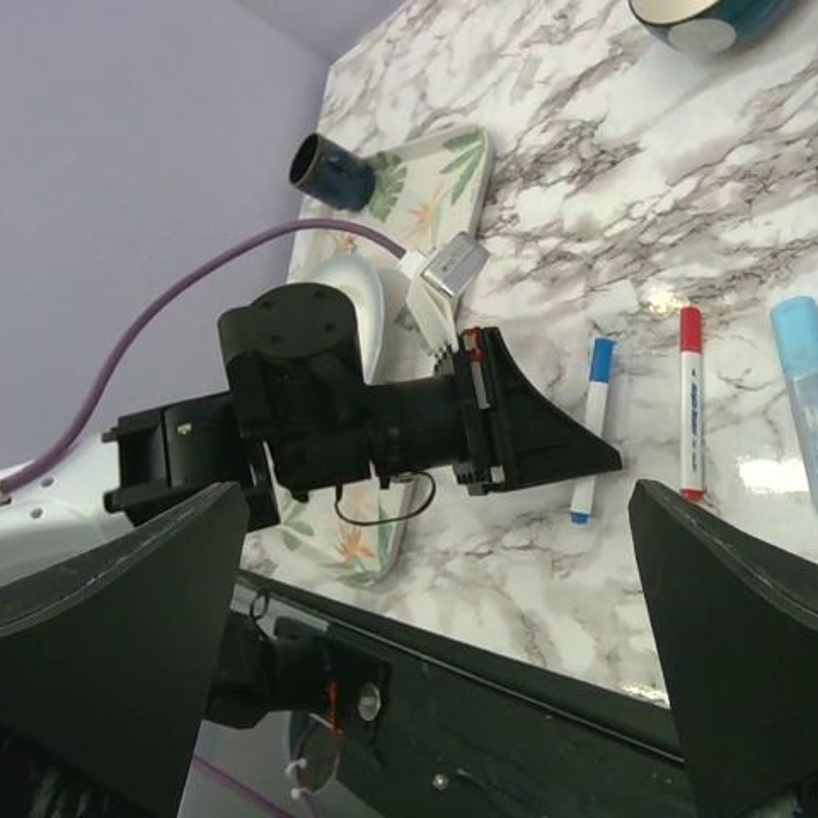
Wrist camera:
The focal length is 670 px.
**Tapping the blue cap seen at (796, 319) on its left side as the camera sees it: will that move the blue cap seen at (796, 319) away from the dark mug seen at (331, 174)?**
yes

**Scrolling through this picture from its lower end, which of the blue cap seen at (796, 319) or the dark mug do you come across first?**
the blue cap

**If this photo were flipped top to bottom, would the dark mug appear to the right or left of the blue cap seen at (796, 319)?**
left

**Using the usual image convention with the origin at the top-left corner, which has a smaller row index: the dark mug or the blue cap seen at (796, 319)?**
the dark mug

